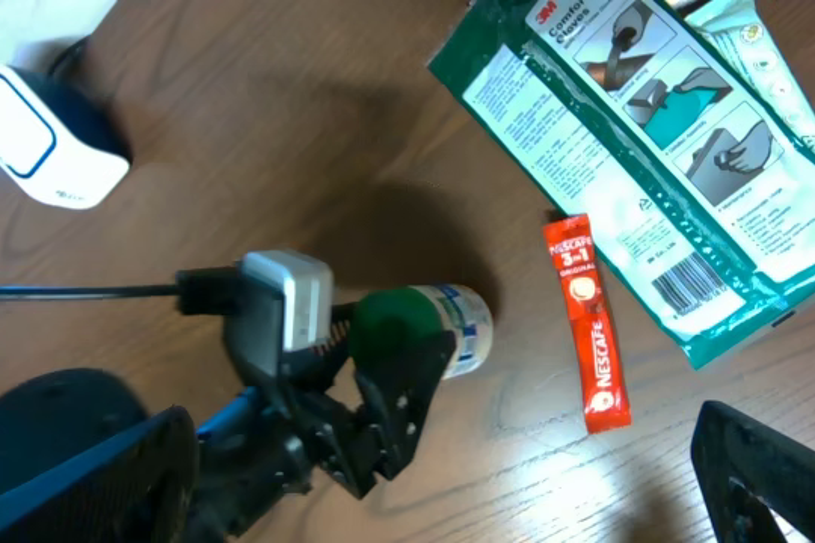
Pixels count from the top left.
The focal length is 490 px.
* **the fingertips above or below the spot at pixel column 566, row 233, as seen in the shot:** below
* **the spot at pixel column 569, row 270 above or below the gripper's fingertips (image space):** above
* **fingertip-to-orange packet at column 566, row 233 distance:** 27.6 centimetres
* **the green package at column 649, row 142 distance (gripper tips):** 28.2 centimetres
